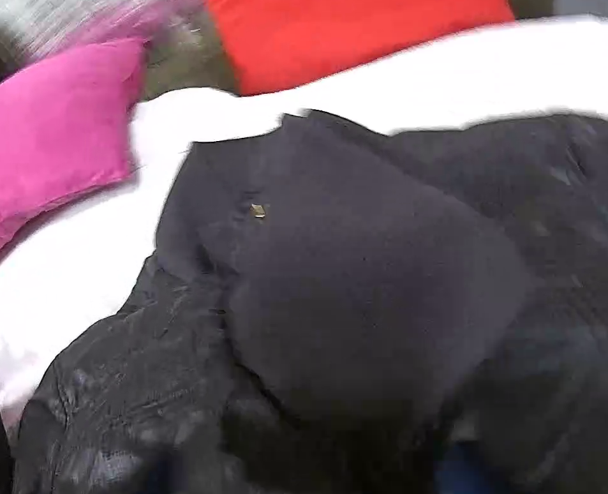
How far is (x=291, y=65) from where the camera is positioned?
0.432 meters

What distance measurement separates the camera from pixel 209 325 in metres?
0.169

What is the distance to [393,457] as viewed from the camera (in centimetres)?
10.9

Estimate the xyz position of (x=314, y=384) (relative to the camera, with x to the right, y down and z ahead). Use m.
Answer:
(0.004, 0.049, 0.133)

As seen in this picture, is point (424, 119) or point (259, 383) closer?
point (259, 383)

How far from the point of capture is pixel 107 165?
291mm

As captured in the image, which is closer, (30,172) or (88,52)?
(30,172)

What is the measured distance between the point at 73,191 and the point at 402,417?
297 millimetres

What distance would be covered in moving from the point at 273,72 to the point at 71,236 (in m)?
0.288

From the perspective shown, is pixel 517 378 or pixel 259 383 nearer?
pixel 517 378

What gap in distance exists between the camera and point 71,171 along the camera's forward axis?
0.910ft

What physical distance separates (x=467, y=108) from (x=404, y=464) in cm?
22.0

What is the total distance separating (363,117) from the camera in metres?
0.269

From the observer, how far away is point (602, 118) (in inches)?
6.98

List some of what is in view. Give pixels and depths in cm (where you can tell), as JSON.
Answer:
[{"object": "hood", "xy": [362, 281]}, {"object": "white bed cover", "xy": [503, 66], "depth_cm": 25.4}, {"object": "black quilted puffer jacket", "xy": [598, 295]}, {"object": "pink pillow", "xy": [23, 168], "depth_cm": 27.3}]

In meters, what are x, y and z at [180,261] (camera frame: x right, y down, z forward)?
(-0.067, 0.006, 0.205)

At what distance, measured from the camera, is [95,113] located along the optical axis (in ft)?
1.046

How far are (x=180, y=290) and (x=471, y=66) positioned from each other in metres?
0.268
